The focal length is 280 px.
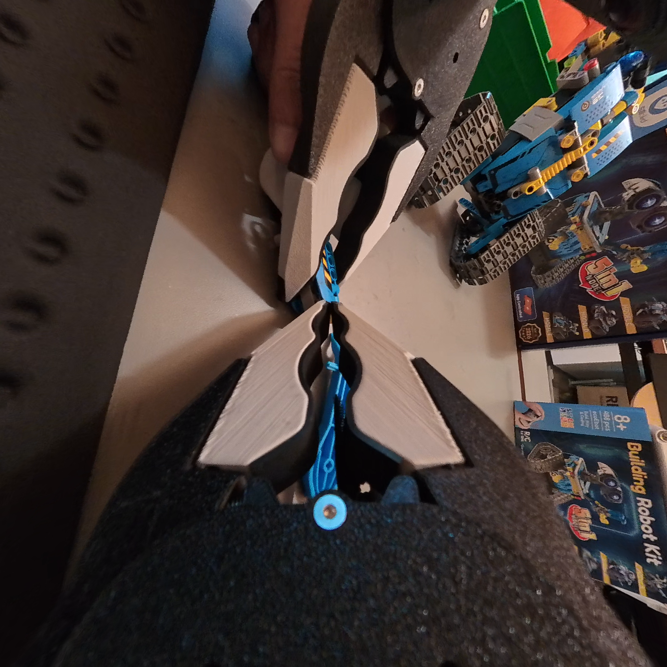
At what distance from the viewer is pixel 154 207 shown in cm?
11.8

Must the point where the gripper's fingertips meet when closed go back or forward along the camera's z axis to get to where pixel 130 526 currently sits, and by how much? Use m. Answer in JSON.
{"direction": "back", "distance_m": 0.099}

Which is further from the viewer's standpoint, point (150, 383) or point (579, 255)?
point (579, 255)

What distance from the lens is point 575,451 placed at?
13.41 inches

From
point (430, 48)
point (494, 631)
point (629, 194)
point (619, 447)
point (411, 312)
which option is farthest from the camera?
point (629, 194)

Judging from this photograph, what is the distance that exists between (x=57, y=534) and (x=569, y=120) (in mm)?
380

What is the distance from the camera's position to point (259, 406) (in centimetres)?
7.7

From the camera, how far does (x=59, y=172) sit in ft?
0.296

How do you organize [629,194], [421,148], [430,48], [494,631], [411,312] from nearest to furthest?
[494,631] → [430,48] → [421,148] → [411,312] → [629,194]

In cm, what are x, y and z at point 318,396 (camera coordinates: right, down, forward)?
(-0.9, 3.9, 17.1)

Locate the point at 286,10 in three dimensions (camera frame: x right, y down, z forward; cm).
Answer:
(-1.8, -12.2, 10.6)

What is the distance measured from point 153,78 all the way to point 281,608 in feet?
0.576

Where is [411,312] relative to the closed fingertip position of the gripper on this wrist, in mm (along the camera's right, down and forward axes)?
(73, -4, 104)

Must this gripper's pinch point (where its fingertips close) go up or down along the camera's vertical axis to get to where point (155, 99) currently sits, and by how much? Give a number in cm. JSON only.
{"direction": "up", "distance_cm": 8.1}

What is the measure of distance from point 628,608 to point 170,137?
1642mm

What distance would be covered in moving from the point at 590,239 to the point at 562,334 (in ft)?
0.452

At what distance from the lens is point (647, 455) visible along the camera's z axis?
304 millimetres

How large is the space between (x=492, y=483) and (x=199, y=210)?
0.519 feet

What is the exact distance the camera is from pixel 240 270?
14.9 cm

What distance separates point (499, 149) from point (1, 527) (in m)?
0.380

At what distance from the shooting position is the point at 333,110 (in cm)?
10.3

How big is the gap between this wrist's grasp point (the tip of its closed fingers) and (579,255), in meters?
0.442

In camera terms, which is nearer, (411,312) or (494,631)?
(494,631)

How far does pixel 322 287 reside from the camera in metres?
0.151

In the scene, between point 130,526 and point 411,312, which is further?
point 411,312

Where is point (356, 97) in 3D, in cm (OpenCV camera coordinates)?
(0.9, -9.0, 10.6)

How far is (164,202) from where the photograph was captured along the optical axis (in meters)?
0.128
